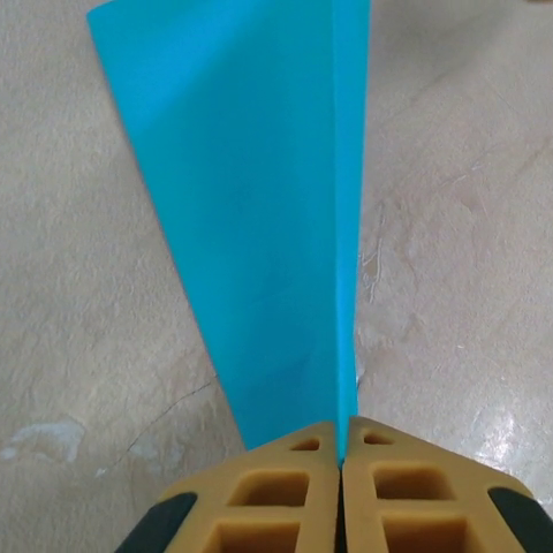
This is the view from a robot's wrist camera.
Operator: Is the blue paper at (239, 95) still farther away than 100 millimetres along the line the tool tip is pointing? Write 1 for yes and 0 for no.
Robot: 0
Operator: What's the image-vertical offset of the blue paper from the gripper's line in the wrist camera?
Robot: 61 millimetres up
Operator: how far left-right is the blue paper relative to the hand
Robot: 31 millimetres left
